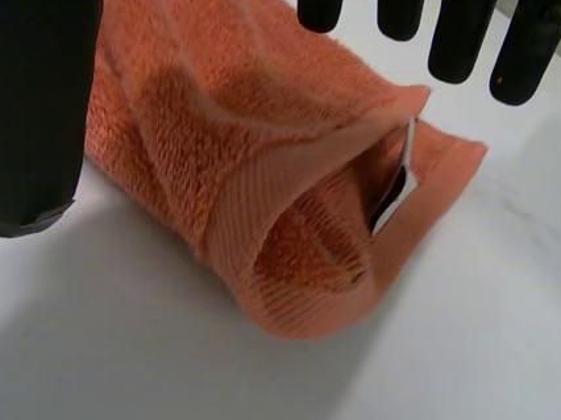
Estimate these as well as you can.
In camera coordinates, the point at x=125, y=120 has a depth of 16.7 cm.
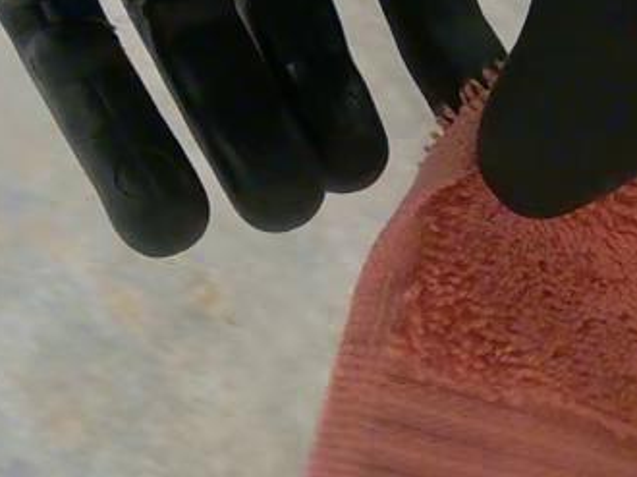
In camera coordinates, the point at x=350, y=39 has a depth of 65.2 cm.
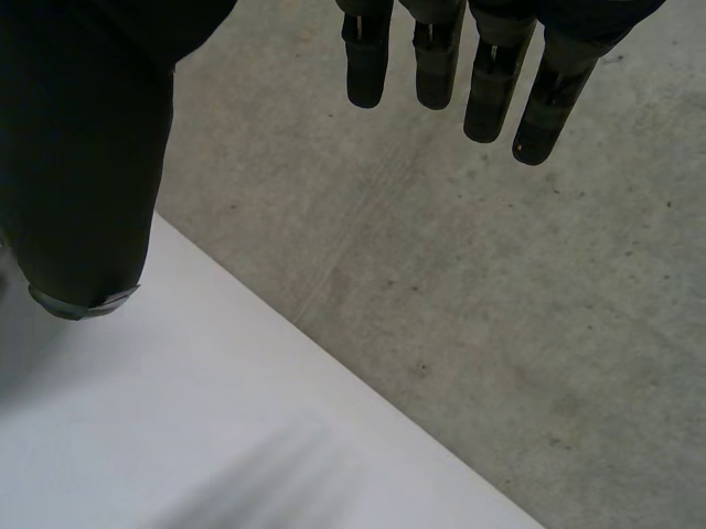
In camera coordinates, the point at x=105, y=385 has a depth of 36.8 cm.
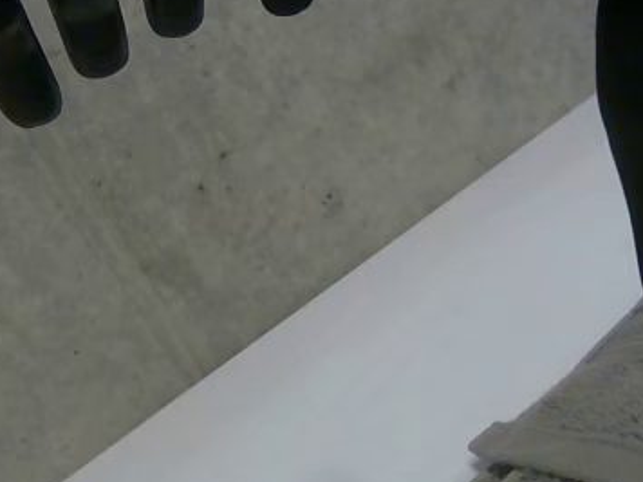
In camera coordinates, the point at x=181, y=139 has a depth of 66.9 cm.
